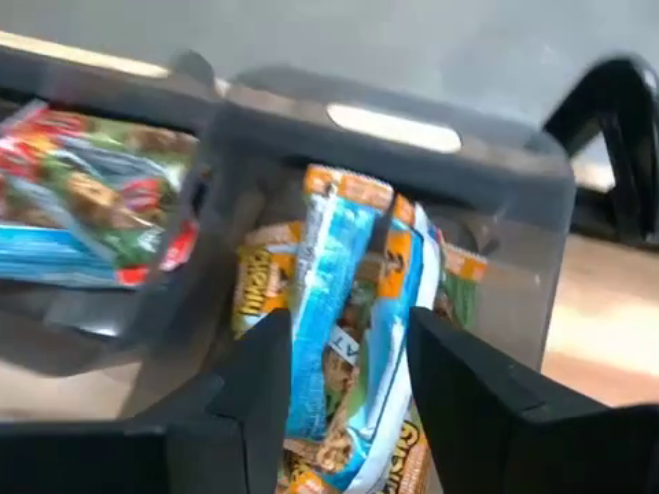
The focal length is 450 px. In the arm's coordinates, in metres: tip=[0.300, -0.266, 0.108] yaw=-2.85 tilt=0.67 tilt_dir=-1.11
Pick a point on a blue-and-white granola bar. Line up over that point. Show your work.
Blue-and-white granola bar: pixel (343, 294)
Going straight down, the gripper lands at: (354, 350)
Offset right in the image ≈ -0.003 m
Offset up in the image ≈ 0.022 m
Image right, in the arm's axes = (cos(yaw), sin(yaw)) = (cos(-2.85), sin(-2.85)) = (-0.958, -0.287)
Image up, in the arm's axes = (-sin(yaw), cos(yaw)) = (0.287, -0.958)
Move = offset right * image right + offset up * image up = -0.003 * (-0.958, -0.287) + 0.022 * (0.287, -0.958) = (0.009, -0.020) m
Goal = tip + move = (0.300, -0.266) + (0.009, -0.020) = (0.309, -0.286) m
Distance to move = sqrt(0.009^2 + (-0.020)^2) = 0.022 m
Lined up before the move (within 0.02 m)? 0.022 >= 0.02, so no
